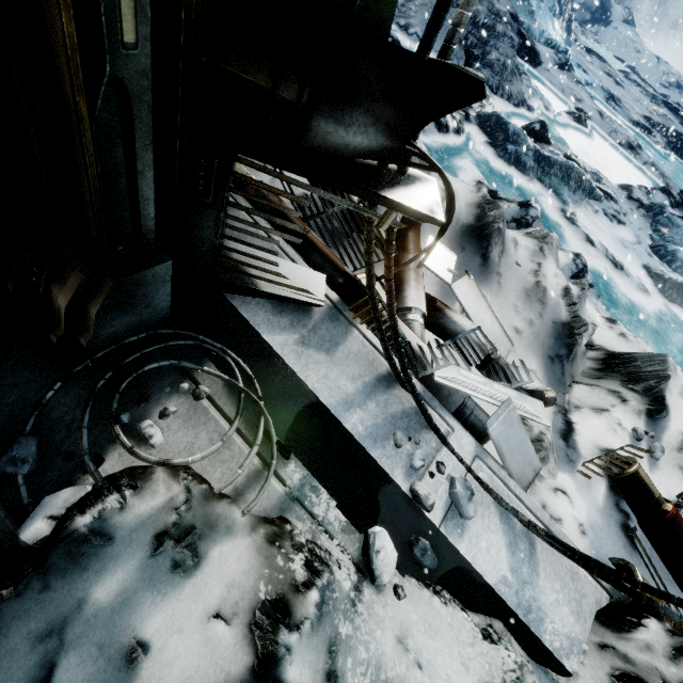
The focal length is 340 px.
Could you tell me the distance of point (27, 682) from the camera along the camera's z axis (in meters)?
0.93

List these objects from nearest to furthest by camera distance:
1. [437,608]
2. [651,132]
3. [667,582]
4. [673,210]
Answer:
[437,608] → [667,582] → [673,210] → [651,132]

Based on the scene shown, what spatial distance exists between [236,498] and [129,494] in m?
0.41

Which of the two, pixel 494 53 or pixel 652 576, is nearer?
pixel 652 576

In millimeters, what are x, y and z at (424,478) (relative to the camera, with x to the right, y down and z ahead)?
(439, 727, 1812)

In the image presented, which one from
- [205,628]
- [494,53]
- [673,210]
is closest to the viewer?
[205,628]

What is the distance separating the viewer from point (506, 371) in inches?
102

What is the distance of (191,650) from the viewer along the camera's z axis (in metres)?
1.03

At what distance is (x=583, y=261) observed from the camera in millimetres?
6488

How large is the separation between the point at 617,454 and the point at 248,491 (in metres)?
2.90

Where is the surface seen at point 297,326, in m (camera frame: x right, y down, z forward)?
(-0.25, -0.09, 1.95)

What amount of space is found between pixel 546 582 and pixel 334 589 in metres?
1.32

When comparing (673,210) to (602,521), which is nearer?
(602,521)

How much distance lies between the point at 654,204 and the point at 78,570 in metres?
15.1

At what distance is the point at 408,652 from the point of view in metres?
1.33

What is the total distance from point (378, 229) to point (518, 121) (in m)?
12.0

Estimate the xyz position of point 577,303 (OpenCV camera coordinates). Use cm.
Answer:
(271, -43, 391)

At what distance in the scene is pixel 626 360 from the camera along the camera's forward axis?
392cm

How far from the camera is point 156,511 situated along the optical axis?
115 cm

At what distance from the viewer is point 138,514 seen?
1116 mm

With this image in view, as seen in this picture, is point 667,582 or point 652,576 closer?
point 652,576

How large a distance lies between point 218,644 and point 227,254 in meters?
1.63

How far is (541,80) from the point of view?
1575cm
